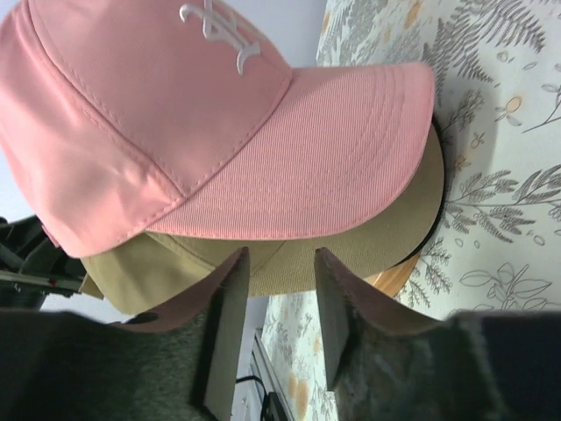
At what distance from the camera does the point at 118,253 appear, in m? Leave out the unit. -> 0.186
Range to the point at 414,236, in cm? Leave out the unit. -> 20.3
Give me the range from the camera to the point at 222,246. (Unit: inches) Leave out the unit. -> 7.2
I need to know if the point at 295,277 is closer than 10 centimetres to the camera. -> No
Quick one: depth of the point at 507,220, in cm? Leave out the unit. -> 16.5
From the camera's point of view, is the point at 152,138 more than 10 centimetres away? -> Yes
